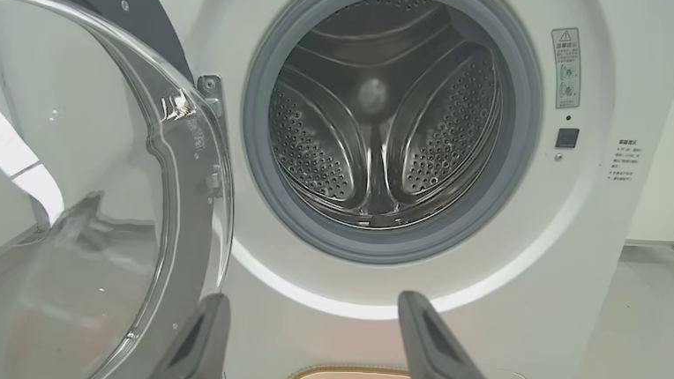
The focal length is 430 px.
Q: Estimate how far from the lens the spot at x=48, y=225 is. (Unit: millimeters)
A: 241
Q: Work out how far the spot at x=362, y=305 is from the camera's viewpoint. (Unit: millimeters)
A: 566
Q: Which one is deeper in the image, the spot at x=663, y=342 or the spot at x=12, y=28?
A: spot at x=663, y=342
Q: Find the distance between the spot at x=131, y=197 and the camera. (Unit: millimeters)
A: 309
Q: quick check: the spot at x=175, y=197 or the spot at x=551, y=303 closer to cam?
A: spot at x=175, y=197
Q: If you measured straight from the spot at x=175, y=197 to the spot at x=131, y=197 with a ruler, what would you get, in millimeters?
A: 43
